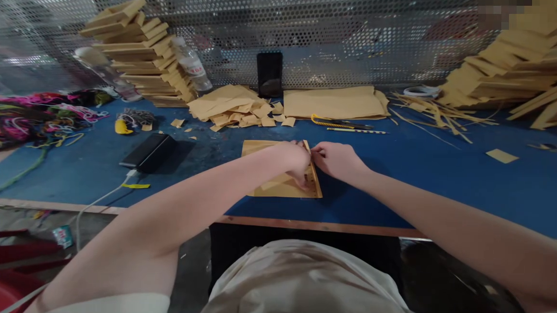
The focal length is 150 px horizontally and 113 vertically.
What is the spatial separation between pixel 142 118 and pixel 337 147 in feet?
1.918

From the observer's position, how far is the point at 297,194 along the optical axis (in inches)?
12.44

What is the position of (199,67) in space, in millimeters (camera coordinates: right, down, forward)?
(-240, -360, 435)

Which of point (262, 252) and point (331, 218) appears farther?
point (262, 252)

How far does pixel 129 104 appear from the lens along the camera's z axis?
0.542m

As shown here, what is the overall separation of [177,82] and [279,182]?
1.649 ft

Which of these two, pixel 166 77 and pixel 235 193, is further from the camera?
pixel 166 77

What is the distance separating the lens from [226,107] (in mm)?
462

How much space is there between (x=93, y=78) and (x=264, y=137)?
0.771 m

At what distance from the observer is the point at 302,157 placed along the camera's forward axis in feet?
0.925

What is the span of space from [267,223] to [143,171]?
0.344m

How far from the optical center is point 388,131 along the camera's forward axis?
0.448 meters

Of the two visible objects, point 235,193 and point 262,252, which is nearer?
point 235,193

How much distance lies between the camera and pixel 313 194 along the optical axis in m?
0.320

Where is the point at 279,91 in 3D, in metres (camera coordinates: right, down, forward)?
(0.003, -0.331, 0.589)

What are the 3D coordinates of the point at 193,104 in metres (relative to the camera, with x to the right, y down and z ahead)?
(-0.280, -0.227, 0.474)

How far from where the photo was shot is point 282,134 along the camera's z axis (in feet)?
1.421

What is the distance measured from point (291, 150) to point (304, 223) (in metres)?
0.180

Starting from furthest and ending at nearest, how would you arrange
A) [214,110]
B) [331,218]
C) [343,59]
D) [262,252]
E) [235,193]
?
[343,59], [214,110], [262,252], [331,218], [235,193]

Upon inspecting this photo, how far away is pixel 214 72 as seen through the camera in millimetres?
692

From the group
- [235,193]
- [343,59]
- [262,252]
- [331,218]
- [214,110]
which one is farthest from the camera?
[343,59]

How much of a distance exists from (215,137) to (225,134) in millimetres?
29

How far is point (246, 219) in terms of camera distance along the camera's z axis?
287 millimetres
